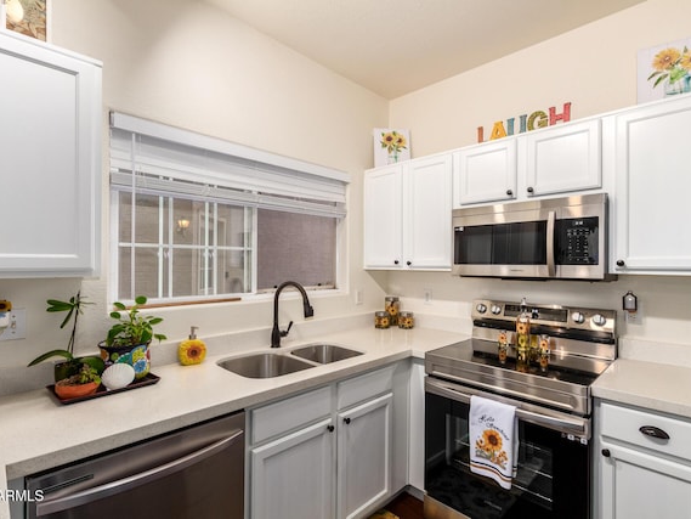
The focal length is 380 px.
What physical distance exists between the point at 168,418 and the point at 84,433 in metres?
0.22

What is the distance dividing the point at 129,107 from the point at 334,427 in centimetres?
173

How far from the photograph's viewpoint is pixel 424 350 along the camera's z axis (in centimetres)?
210

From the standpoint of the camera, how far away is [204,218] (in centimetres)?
207

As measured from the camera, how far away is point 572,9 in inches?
77.6

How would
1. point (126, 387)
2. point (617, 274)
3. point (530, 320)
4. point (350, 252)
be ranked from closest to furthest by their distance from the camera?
point (126, 387), point (617, 274), point (530, 320), point (350, 252)

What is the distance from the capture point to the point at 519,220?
2.01 m

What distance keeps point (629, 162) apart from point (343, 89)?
1.83 m

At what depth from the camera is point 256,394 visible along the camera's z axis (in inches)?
56.0

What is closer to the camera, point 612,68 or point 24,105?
point 24,105

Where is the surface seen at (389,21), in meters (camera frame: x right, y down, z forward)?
(0.24, -1.31, 2.08)

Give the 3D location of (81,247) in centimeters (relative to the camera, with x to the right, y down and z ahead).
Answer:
(-89, -4, 127)

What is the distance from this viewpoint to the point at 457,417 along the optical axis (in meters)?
1.89

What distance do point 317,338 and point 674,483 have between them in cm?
177

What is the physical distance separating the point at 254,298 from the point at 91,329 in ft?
2.76

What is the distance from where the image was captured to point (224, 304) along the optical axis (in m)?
2.05

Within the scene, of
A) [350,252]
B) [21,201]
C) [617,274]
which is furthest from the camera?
[350,252]

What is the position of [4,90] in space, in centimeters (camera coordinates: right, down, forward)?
(-102, -51, 114)

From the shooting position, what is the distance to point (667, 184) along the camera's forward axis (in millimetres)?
1617

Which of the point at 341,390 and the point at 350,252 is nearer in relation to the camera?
the point at 341,390

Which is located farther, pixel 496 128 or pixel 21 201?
pixel 496 128

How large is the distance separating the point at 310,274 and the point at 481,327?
1.18 m

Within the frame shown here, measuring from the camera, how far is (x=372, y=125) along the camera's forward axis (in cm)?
296
